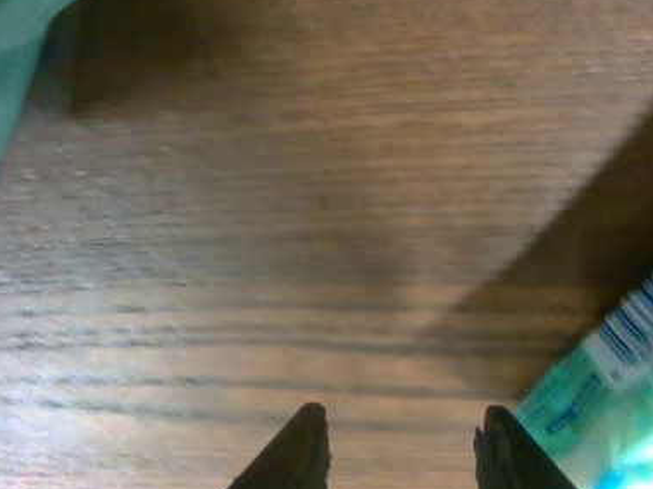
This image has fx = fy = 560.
Weighing the spot at pixel (147, 415) against the spot at pixel (397, 93) for camera distance, the nearer is the spot at pixel (397, 93).
The spot at pixel (597, 482) is at a depth of 0.089 m.
The z-distance from the camera to the spot at pixel (4, 355) is 0.139 m.
The spot at pixel (200, 288) is at a depth of 0.122 m.
Along the camera's viewing axis, the spot at pixel (348, 155) is 0.105 m out.
